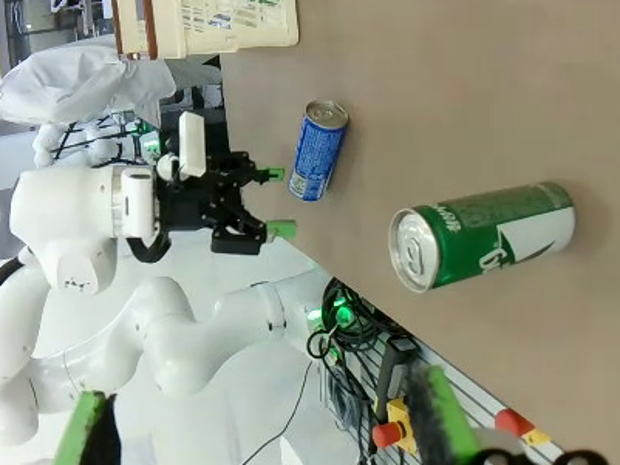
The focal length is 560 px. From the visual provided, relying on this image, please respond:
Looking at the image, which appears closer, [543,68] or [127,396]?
[543,68]

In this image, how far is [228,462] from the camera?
231.3 centimetres

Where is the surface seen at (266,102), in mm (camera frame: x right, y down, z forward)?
(-69, -212, 888)

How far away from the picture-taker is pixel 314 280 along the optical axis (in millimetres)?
1080

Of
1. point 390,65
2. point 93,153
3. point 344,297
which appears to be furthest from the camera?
point 93,153

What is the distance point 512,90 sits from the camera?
1.324 feet

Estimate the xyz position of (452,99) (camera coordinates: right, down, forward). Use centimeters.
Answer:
(12.7, -11.7, 47.2)

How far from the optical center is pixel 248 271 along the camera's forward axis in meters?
2.139

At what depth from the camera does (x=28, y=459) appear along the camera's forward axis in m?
1.874

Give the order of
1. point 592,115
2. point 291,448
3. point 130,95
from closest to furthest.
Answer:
point 592,115 → point 291,448 → point 130,95

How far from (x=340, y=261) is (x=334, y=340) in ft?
0.977

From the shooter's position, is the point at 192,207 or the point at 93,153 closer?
the point at 192,207

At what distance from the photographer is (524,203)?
13.89 inches

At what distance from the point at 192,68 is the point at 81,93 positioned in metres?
0.482

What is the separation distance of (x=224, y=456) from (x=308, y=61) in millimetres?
2029

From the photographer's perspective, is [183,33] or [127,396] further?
[127,396]

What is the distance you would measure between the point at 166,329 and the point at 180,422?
1411mm

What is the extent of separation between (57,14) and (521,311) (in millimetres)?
8064

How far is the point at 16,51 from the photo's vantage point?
6480 millimetres

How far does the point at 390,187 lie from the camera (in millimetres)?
601

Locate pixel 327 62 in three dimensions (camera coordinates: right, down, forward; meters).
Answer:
(0.023, -0.212, 0.674)

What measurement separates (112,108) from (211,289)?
77.4 cm

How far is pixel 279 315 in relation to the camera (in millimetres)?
1019
